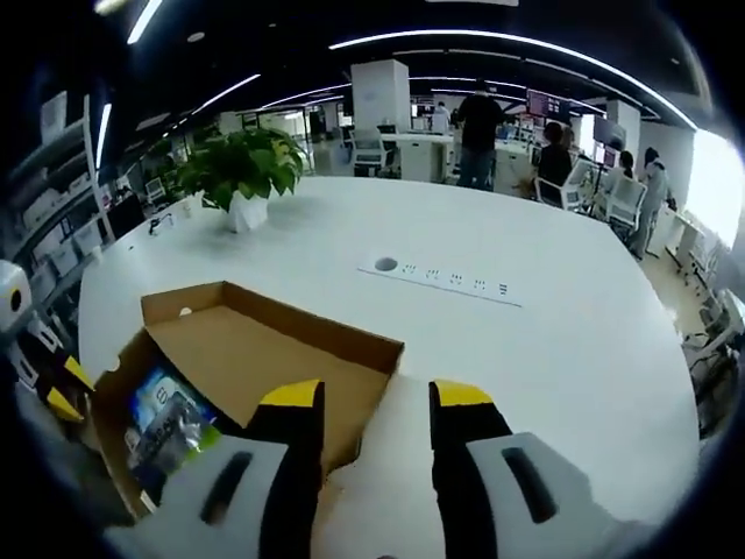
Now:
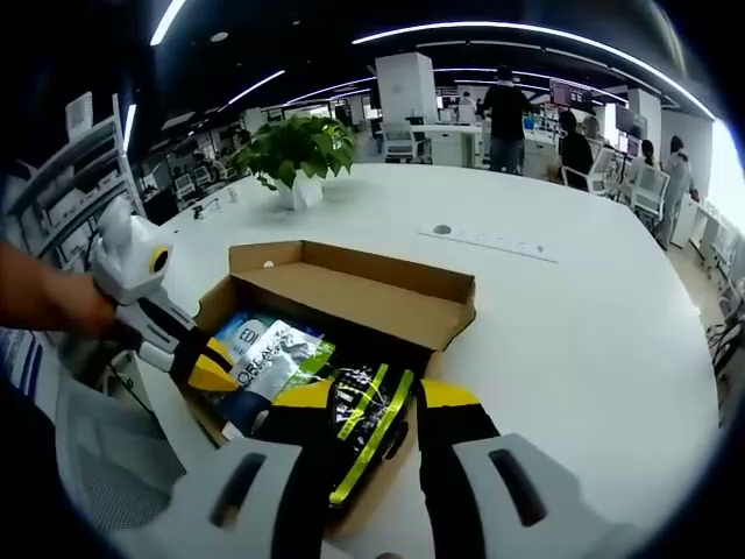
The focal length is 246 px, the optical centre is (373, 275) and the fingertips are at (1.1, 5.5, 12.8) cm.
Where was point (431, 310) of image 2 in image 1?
[352, 383]
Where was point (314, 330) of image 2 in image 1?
[208, 409]
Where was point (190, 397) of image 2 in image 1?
[112, 458]
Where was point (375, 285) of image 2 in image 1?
[295, 346]
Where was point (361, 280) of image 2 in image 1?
[282, 337]
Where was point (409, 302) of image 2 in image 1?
[330, 371]
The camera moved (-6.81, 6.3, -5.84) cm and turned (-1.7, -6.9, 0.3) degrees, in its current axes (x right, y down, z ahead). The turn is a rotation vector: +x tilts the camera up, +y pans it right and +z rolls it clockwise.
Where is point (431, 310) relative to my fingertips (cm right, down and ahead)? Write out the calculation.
Same point in image 1: (352, 383)
Lens distortion: too large to triangulate
Estimated depth ~ 27.2 cm
Right of the camera ~ 6.6 cm
Down from the camera ~ 4.0 cm
Offset = (right, down, depth) - fingertips = (6.6, 4.0, 27.2) - (1.1, 5.5, 12.8) = (5.5, -1.5, 14.4) cm
Between the fingers? no
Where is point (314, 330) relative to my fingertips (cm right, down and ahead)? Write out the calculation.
Same point in image 1: (208, 409)
Lens distortion: too large to triangulate
Estimated depth ~ 24.1 cm
Right of the camera ~ -5.9 cm
Down from the camera ~ 5.6 cm
Offset = (right, down, depth) - fingertips = (-5.9, 5.6, 24.1) - (1.1, 5.5, 12.8) = (-7.0, 0.1, 11.3) cm
Between the fingers? no
